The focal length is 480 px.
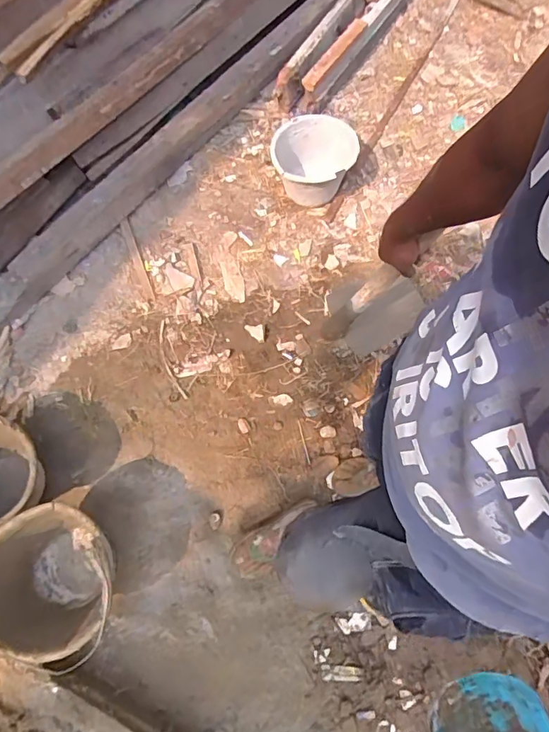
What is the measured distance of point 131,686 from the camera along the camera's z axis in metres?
1.171

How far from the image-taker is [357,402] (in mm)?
1431

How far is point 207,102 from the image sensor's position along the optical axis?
166.2 cm

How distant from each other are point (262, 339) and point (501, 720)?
1067 mm

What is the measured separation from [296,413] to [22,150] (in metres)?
1.081

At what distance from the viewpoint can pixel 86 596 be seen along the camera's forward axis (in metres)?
1.241

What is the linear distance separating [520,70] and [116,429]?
2250 mm

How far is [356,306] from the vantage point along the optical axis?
95.6 cm

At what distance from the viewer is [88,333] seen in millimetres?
1485

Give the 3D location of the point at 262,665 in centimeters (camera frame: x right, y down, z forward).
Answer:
(-2.4, 71.7, 121.3)

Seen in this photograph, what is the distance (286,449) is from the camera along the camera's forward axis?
1.385 m

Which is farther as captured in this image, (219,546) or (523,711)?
(219,546)

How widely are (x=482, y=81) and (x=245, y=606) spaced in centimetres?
221.1

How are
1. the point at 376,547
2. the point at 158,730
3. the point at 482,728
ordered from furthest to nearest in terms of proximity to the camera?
the point at 158,730 > the point at 482,728 > the point at 376,547

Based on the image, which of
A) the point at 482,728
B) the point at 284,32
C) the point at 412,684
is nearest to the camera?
the point at 482,728

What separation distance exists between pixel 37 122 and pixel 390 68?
4.755ft

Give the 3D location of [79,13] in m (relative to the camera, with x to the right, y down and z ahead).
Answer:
(-0.538, -0.978, 1.278)

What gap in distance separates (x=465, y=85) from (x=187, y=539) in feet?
6.779

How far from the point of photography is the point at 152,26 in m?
1.585

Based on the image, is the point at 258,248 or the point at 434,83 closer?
the point at 258,248

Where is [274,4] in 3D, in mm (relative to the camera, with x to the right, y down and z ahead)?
(-1, -1389, 1726)

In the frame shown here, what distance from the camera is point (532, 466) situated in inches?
11.43
